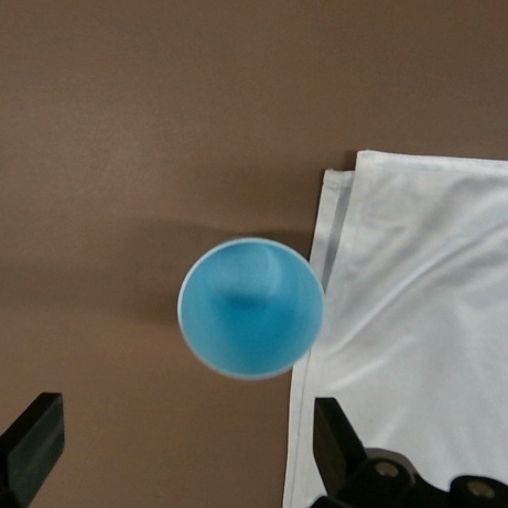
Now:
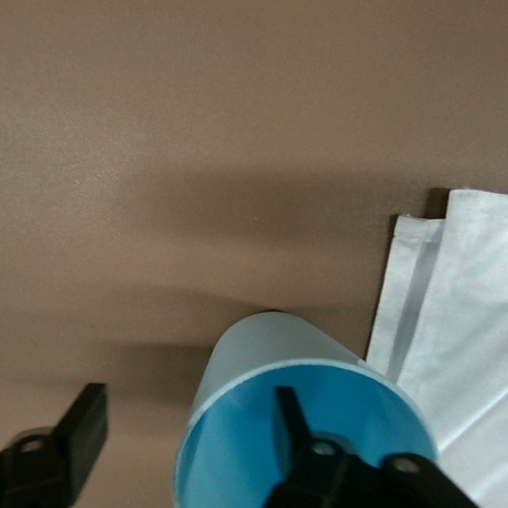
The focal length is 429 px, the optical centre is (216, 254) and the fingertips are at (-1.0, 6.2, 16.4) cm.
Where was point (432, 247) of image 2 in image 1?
[348, 190]
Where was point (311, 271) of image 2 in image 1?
[270, 208]
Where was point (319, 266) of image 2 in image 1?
[275, 204]
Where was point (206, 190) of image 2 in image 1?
[198, 155]
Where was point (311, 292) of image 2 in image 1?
[270, 222]
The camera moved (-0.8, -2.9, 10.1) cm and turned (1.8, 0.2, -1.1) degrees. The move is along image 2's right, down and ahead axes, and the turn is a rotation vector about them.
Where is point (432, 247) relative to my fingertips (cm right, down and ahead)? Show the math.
In image 1: (348, 190)
Lens distortion: small
Without the rotation = (348, 190) rotated by (-1.8, -0.2, 1.1) degrees = (347, 206)
Disparity in x = 347 - 432 = -85 px
Pixels from centre = 347 - 216 = 131 px
Depth = (focal length * move right - pixels from centre * move ahead) / disparity = (429 * (-0.8) - 131 * 10.1) / (-85) = (-343.2 - 1323.1) / (-85) = -1666.3 / (-85) = 19.6 cm
Right of the camera = (x - centre x) * depth / focal length = (432 - 216) * 19.6 / 429 = 9.9 cm
Down from the camera = (y - centre y) * depth / focal length = (247 - 254) * 19.6 / 429 = -0.3 cm
Offset = (right, down, depth) - fingertips = (9.9, -0.3, 19.6) - (-1.0, 6.2, 16.4) = (10.9, -6.5, 3.2) cm
Would closing now pinch that exact spot? no
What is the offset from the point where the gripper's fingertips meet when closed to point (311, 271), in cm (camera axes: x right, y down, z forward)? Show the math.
In image 1: (270, 208)
Lens distortion: small
Without the rotation = (270, 208) rotated by (-1.8, -0.2, 1.1) degrees = (269, 223)
Disparity in y = 223 - 271 = -48 px
Pixels from centre = 223 - 254 = -31 px
Depth = (focal length * move down - pixels from centre * move ahead) / disparity = (429 * (-2.9) - (-31) * 10.1) / (-48) = (-1244.1 - (-313.1)) / (-48) = -931 / (-48) = 19.4 cm
Right of the camera = (x - centre x) * depth / focal length = (311 - 216) * 19.4 / 429 = 4.3 cm
Down from the camera = (y - centre y) * depth / focal length = (271 - 254) * 19.4 / 429 = 0.8 cm
Offset = (right, down, depth) - fingertips = (4.3, 0.8, 19.4) - (-1.0, 6.2, 16.4) = (5.3, -5.4, 3.0) cm
Would closing now pinch that exact spot? no
